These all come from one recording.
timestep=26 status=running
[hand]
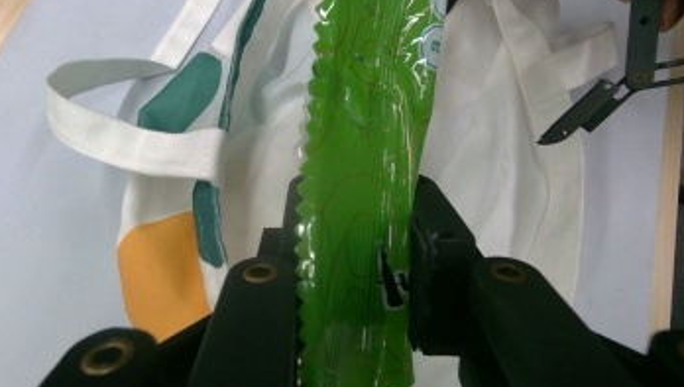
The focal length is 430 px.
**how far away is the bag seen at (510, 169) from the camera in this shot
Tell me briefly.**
Somewhere near 27.7 cm.

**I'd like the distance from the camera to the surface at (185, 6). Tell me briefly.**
Roughly 32.6 cm.

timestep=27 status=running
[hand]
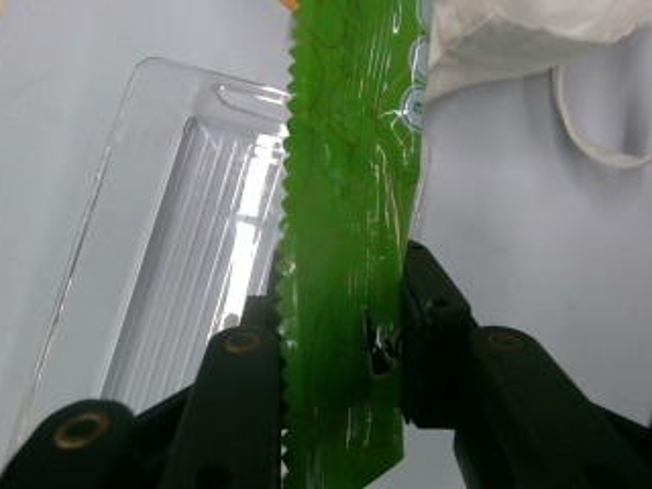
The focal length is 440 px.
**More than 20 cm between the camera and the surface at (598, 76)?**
Yes.

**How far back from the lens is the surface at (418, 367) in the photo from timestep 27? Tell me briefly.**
Roughly 8.0 cm.

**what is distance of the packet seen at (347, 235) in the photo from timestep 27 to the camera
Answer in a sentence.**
I'd say 8.0 cm.

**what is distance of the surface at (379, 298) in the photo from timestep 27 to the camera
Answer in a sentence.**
The camera is 8.7 cm from the surface at (379, 298) in the photo from timestep 27.

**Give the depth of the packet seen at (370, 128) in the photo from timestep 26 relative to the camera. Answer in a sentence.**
Its depth is about 8.1 cm.

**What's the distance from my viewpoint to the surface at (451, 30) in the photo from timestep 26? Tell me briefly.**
Somewhere near 30.6 cm.

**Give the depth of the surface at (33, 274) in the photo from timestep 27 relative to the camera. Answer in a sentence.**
It's about 27.9 cm away.

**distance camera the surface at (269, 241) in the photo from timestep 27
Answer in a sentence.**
I'd estimate 28.6 cm.

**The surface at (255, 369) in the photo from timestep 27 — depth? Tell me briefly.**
6.6 cm, roughly.

